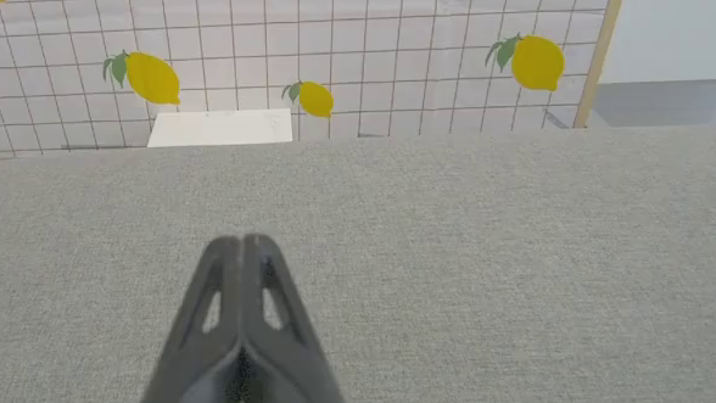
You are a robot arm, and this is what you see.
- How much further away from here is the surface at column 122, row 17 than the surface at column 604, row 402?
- approximately 0.575 m
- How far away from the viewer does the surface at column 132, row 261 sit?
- approximately 0.343 m
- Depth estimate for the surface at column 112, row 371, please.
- approximately 0.276 m
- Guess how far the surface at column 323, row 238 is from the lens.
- approximately 0.363 m
